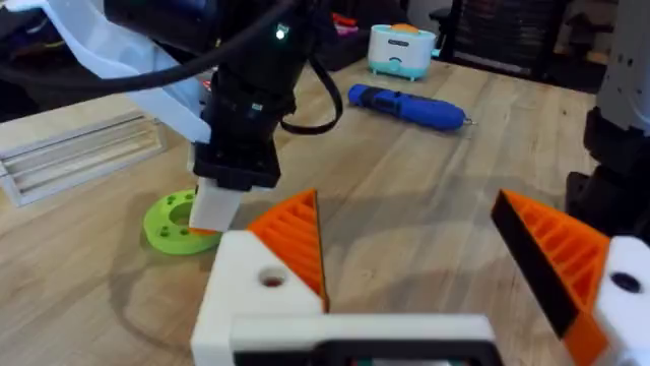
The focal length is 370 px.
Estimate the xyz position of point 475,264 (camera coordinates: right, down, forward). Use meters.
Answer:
(0.159, 0.081, 0.384)

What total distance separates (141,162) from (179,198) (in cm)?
13.1

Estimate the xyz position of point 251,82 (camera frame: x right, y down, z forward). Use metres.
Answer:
(-0.048, -0.070, 0.250)

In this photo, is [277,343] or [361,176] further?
[361,176]

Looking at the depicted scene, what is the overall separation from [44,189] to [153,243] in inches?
6.93

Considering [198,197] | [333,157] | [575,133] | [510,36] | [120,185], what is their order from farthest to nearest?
[510,36] → [575,133] → [333,157] → [120,185] → [198,197]

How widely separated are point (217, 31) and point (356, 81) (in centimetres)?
57.8

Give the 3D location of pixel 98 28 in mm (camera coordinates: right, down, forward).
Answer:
(-141, -99, 233)

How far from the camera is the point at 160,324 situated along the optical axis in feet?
1.020

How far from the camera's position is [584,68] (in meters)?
1.589

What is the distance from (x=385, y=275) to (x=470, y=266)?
92 millimetres

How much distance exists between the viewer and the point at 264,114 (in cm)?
26.7

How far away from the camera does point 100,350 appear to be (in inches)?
11.44

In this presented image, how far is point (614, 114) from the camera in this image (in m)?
0.352

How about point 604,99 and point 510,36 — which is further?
point 510,36

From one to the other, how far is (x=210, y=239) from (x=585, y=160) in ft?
1.835

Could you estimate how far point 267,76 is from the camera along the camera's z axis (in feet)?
0.808

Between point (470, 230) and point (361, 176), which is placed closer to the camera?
point (470, 230)

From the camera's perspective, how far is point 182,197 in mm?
412

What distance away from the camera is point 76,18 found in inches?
8.69

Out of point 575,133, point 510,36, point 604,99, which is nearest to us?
point 604,99

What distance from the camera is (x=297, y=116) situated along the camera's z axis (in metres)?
0.634

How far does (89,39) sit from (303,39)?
0.130 metres
